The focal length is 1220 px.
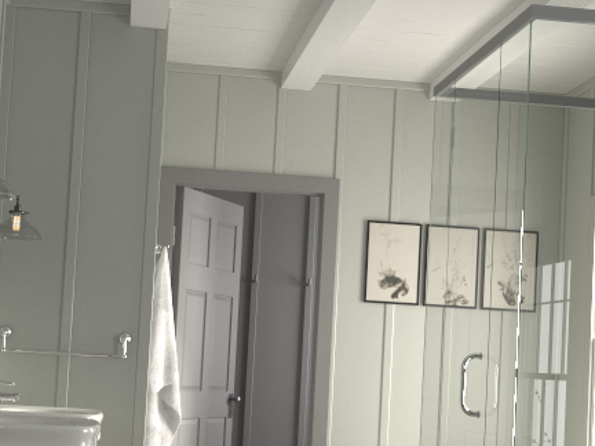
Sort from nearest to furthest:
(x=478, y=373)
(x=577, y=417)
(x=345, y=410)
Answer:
(x=577, y=417)
(x=478, y=373)
(x=345, y=410)

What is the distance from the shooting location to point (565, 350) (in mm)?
3967

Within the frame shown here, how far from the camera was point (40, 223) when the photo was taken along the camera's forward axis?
5.59 metres

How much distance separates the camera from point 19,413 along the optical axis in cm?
470

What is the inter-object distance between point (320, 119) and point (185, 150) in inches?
30.8

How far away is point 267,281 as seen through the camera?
26.5 feet

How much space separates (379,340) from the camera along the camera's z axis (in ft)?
22.3

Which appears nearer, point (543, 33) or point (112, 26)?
point (543, 33)

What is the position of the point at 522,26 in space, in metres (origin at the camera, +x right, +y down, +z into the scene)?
(0.75, -0.65, 4.15)

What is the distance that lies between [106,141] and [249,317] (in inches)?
102

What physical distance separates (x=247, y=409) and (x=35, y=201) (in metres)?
2.84

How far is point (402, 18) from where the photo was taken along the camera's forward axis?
5773 mm

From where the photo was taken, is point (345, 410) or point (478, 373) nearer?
point (478, 373)

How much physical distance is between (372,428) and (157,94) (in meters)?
2.29

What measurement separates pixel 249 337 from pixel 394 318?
1460 mm

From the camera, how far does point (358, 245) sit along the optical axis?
6.85 metres

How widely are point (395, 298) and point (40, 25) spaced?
248 centimetres

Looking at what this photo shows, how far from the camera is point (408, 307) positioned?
6853 millimetres

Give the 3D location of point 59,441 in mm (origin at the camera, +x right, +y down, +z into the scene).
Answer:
(-782, 718, 3946)

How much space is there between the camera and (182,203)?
6770 millimetres

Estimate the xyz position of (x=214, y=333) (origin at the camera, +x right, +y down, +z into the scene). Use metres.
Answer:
(-0.49, 0.65, 7.14)

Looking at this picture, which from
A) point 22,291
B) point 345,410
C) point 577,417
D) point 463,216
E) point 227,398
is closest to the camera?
point 577,417

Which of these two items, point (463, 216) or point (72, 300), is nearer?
point (463, 216)
